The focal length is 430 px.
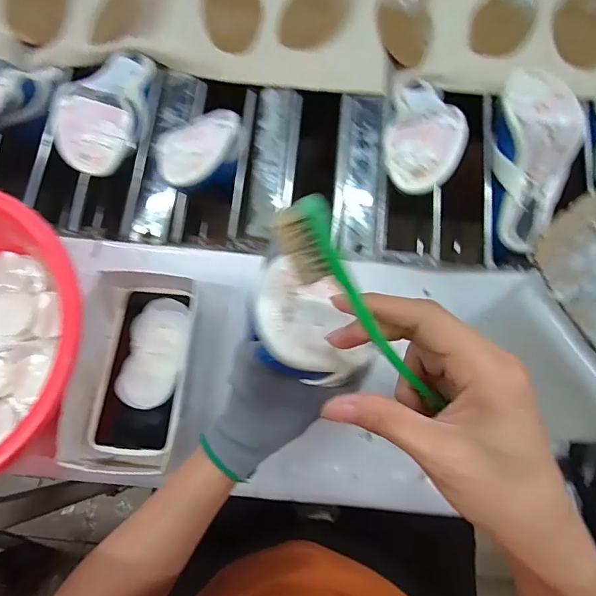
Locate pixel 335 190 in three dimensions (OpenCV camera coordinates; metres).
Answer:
(0.048, -0.139, 0.573)

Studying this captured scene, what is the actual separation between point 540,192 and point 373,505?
0.41m

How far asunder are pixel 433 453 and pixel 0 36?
2.574 feet

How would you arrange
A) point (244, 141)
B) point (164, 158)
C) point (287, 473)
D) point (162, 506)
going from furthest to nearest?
point (244, 141) > point (164, 158) > point (287, 473) > point (162, 506)

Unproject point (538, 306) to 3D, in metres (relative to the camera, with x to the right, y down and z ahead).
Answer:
(0.178, 0.007, 0.326)

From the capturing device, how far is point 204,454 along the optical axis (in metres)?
0.33

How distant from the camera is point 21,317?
1.453 ft

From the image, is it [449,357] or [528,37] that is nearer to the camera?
[449,357]

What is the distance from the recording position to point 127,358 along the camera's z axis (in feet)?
1.41

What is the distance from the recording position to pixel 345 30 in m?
0.63

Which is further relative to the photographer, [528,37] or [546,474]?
[528,37]

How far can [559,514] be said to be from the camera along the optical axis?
7.32 inches

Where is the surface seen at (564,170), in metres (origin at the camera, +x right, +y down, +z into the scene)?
(0.314, -0.150, 0.524)

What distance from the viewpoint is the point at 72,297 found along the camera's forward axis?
37.3 cm

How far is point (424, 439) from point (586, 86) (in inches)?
25.25

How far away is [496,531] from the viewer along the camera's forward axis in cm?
18.7

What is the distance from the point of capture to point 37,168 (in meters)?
0.57

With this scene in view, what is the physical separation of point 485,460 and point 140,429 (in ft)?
1.08

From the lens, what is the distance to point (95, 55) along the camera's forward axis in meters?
0.60

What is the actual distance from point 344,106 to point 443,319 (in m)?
0.49

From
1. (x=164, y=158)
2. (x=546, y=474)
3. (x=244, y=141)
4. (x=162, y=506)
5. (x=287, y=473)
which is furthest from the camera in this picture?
(x=244, y=141)

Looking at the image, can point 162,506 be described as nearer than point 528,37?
Yes

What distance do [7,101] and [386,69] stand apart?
0.48 meters
